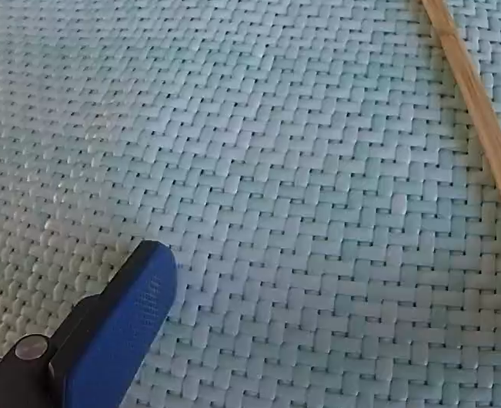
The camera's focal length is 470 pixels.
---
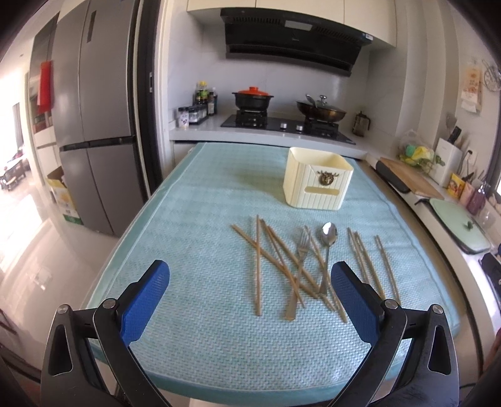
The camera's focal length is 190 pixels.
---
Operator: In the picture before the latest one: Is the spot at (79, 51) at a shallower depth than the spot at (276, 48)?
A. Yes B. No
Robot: B.
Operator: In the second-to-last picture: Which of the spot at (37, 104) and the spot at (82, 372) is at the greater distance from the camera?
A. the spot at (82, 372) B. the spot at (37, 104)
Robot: B.
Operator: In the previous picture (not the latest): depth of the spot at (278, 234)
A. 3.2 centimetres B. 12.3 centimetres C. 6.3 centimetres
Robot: B.
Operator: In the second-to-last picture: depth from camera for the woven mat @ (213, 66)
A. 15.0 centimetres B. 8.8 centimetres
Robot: A.
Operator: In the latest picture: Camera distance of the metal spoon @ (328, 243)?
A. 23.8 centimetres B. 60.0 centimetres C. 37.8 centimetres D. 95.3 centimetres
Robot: C.
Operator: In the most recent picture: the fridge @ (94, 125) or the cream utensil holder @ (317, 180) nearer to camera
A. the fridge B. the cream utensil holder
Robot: B.
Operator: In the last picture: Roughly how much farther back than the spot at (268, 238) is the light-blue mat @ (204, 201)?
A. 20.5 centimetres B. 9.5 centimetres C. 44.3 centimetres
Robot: B.
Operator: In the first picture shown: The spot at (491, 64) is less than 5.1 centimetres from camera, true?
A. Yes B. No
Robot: B.
